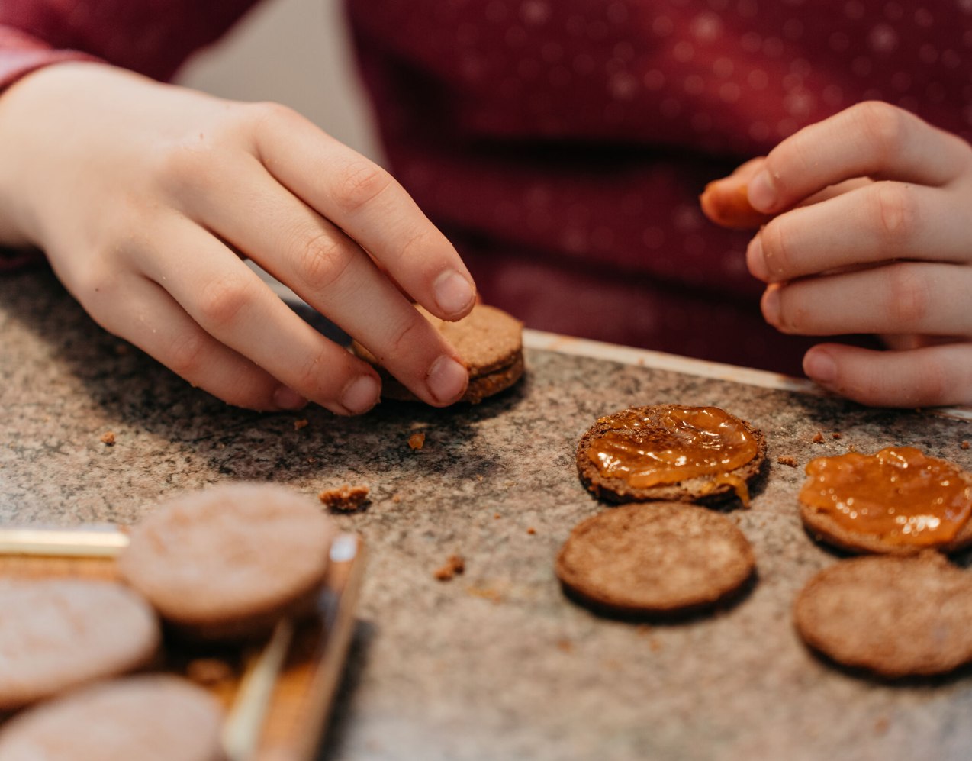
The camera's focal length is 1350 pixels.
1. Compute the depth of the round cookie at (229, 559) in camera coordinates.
~29.5 centimeters
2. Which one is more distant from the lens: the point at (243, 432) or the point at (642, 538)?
the point at (243, 432)
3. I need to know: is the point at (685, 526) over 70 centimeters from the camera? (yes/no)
no
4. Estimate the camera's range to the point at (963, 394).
~39.3 centimeters
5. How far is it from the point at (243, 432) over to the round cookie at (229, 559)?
~9.7 centimeters
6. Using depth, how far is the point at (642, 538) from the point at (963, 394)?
~12.4 centimeters
